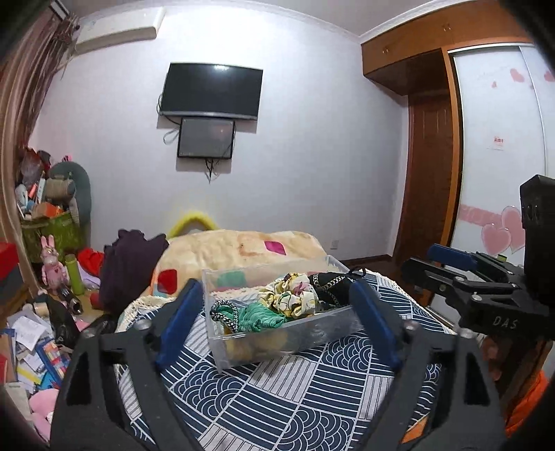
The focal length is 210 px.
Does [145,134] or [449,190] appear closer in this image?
[145,134]

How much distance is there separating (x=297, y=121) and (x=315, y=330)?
1700 millimetres

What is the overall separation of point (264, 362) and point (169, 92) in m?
1.661

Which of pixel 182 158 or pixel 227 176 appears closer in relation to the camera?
pixel 182 158

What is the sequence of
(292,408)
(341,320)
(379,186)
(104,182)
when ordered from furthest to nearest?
1. (379,186)
2. (104,182)
3. (341,320)
4. (292,408)

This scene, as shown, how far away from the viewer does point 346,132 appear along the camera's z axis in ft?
5.932

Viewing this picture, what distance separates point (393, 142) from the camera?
6.722 ft

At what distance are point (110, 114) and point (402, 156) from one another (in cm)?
294.7

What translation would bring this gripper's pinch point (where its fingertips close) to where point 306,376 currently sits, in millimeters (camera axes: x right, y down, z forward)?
(38, 167, 100)

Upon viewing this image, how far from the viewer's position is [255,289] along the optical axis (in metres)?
0.415

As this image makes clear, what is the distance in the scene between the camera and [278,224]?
1.811 m

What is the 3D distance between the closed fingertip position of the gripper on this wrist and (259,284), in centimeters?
27.7

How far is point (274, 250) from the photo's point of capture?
885 mm

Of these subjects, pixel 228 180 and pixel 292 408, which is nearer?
pixel 292 408

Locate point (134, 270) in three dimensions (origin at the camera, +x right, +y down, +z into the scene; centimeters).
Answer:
(-49.8, 15.9, 60.9)

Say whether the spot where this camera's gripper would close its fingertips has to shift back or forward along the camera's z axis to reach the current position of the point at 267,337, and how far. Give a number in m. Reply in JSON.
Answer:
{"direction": "forward", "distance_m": 0.106}

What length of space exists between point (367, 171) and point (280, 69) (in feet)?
4.242

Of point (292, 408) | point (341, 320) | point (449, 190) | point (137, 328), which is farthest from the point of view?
point (449, 190)

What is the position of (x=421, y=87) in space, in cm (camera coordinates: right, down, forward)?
(155.4, -148.7, 155.1)

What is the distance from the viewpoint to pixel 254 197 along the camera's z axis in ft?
5.517

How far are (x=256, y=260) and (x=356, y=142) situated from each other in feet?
5.505

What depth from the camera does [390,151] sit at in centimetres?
206.0

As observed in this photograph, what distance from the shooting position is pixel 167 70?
115.7 centimetres

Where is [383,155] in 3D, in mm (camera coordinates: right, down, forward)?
(1147, -751, 2035)

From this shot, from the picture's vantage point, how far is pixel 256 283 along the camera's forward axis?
1.286 feet

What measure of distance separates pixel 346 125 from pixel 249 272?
1.883 m

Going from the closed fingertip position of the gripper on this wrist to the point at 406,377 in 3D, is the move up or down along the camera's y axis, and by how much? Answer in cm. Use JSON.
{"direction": "down", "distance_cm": 1.8}
